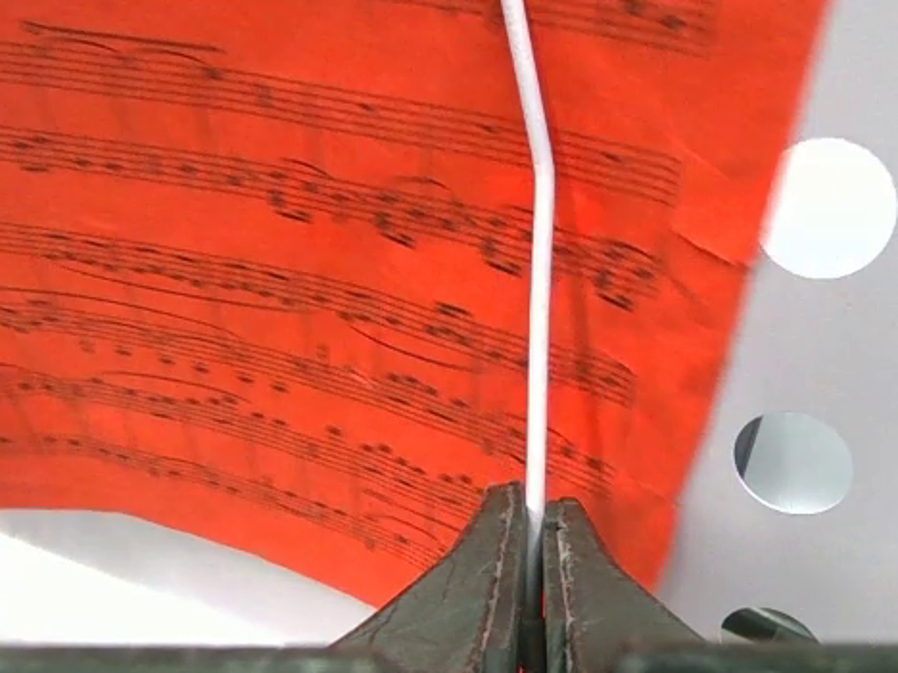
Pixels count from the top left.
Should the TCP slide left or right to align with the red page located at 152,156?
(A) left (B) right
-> (A)
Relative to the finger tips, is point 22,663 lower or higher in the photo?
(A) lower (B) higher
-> (A)
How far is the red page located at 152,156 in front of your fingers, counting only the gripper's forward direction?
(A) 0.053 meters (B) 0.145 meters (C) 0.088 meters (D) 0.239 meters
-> (A)
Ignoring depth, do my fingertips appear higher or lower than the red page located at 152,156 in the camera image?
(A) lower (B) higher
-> (A)
